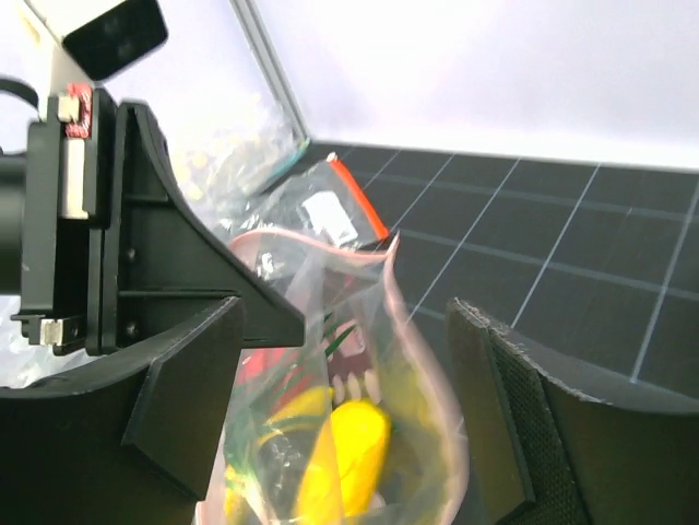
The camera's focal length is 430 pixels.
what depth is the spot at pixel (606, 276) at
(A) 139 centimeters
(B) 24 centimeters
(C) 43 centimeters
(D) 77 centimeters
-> C
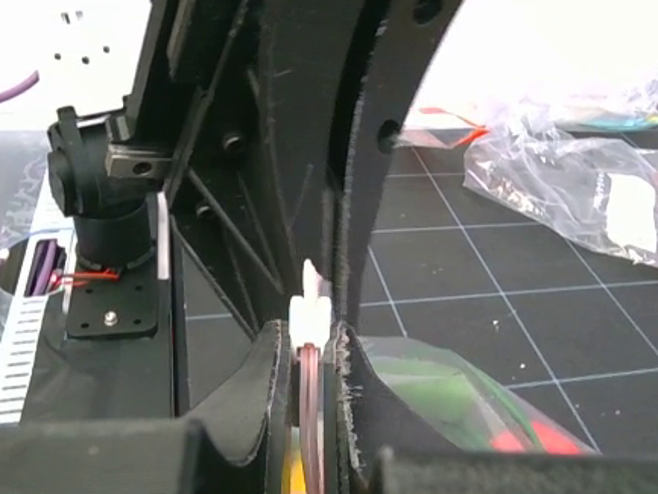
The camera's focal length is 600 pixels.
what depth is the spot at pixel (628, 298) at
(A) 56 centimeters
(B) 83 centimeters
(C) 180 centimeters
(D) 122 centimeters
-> A
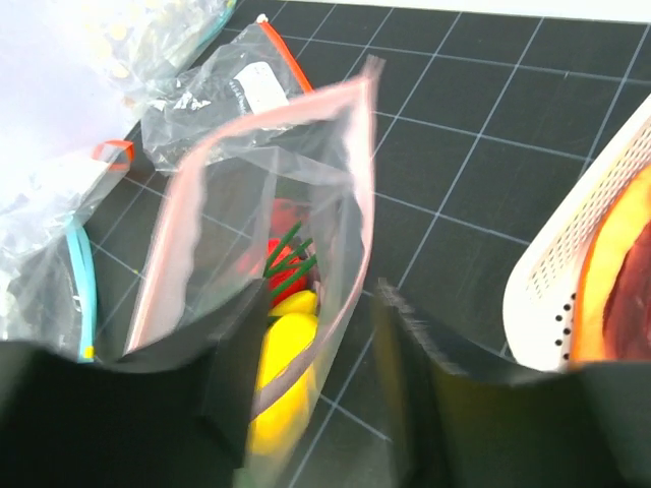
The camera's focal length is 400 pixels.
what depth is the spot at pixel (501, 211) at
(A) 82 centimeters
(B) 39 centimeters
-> B
